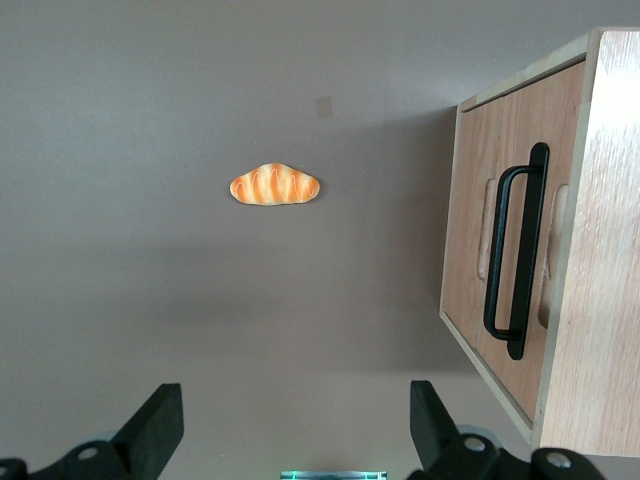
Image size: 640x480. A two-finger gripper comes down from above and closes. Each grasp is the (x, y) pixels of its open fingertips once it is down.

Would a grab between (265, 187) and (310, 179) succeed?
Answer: No

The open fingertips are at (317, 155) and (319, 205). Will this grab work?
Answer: No

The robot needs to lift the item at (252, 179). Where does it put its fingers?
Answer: [[273, 158], [278, 210]]

